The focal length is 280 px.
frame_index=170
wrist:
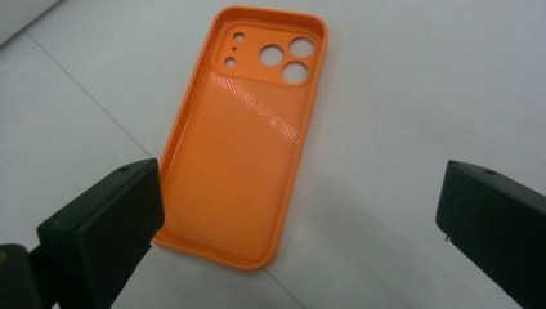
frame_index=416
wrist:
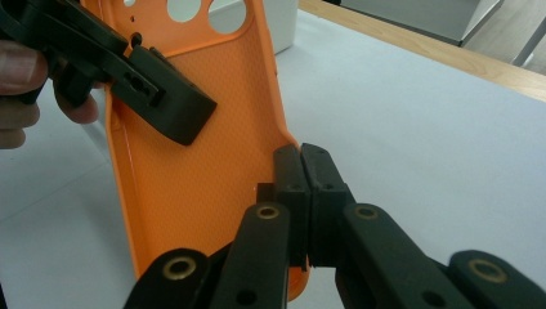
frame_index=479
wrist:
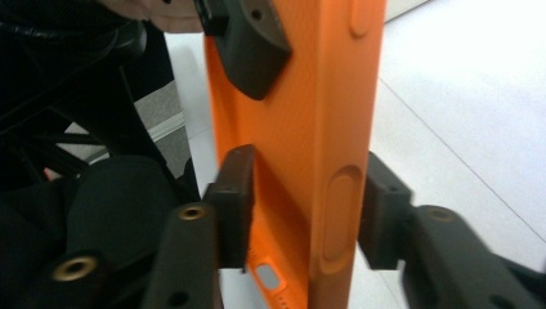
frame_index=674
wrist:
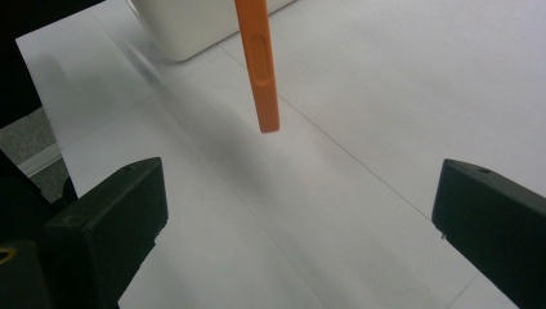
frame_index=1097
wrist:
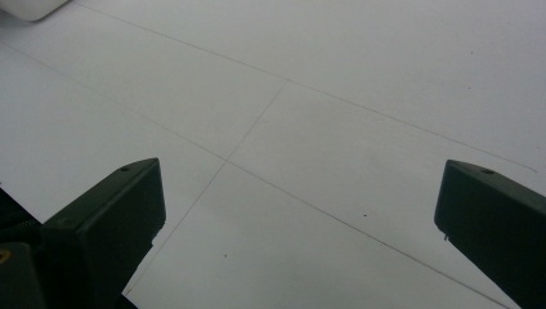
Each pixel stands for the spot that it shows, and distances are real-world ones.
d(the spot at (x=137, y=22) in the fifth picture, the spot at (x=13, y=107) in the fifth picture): 15.1 cm.
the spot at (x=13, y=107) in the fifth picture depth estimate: 27.1 cm.
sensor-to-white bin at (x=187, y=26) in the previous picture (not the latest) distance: 28.9 cm.
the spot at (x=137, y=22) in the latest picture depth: 31.9 cm.
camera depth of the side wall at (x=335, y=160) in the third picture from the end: 5.9 cm.
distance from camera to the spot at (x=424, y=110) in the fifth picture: 21.7 cm.
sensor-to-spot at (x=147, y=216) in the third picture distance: 25.6 cm.
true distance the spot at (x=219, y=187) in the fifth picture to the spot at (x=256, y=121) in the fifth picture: 6.2 cm.
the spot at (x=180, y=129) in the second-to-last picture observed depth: 26.9 cm.
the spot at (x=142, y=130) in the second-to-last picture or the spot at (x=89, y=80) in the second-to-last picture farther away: The spot at (x=89, y=80) in the second-to-last picture.
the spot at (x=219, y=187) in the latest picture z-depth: 20.4 cm.
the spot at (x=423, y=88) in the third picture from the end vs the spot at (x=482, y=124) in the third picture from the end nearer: The spot at (x=482, y=124) in the third picture from the end.
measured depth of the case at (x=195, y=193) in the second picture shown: 14.0 cm.
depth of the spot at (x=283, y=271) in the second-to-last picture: 18.9 cm.
